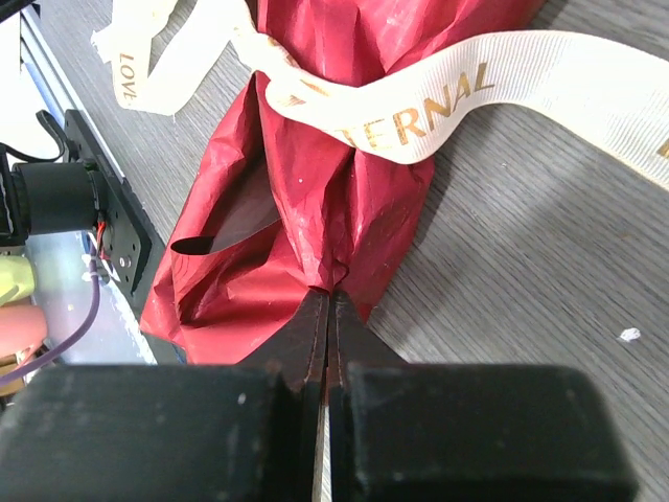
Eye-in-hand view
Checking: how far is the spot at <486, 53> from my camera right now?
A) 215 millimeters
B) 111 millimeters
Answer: B) 111 millimeters
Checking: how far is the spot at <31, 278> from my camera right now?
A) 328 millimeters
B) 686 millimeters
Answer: B) 686 millimeters
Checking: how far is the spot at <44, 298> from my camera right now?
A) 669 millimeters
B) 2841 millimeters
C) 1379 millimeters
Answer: A) 669 millimeters
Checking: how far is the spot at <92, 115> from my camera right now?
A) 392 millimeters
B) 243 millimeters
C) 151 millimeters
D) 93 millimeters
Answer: A) 392 millimeters
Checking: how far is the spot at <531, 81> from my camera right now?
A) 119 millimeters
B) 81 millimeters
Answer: A) 119 millimeters
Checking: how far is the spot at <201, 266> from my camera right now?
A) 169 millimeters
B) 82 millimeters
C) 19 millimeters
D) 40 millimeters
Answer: A) 169 millimeters
